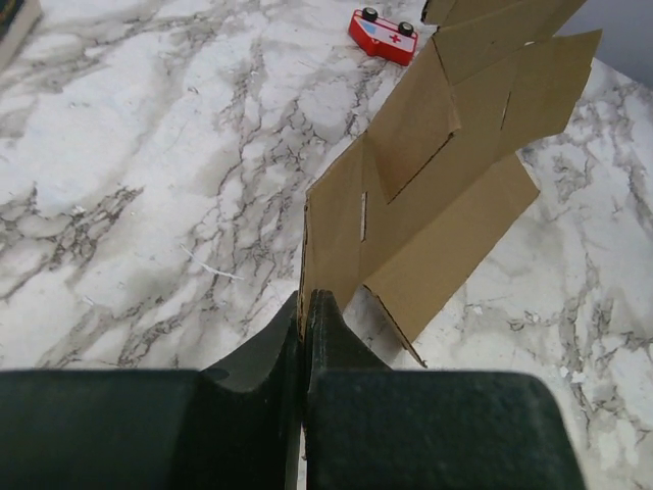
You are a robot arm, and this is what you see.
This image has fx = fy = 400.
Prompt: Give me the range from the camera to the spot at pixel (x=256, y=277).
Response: ~0.239 meters

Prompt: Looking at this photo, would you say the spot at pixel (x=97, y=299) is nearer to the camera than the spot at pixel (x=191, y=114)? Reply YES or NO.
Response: YES

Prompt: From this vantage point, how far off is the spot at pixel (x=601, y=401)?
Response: ~0.258 meters

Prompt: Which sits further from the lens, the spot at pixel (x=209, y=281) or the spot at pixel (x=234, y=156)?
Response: the spot at pixel (x=234, y=156)

